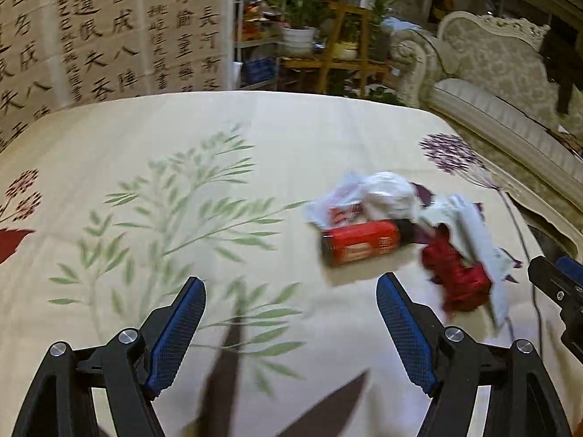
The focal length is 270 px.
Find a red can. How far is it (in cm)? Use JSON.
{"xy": [359, 241], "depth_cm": 16.7}
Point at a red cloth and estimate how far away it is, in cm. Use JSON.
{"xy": [467, 285], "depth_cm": 14.1}
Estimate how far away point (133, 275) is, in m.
0.16
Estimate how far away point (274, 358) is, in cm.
13.1
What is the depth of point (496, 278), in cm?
15.0
